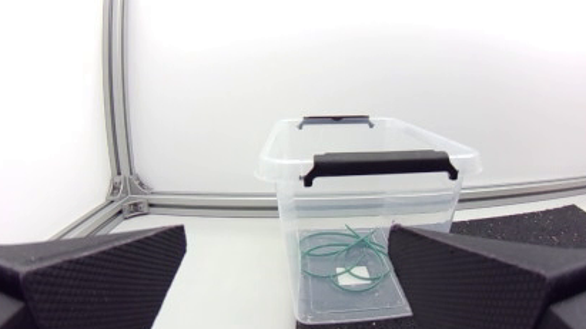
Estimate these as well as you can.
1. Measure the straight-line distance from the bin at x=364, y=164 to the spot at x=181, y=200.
Roughly 0.479 metres.
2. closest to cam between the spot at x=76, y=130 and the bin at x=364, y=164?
The bin at x=364, y=164 is in front.
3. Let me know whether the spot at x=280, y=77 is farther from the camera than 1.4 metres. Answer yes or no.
no
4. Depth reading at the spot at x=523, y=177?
It's about 0.626 metres away.
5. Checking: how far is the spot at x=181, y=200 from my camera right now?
0.615 metres.
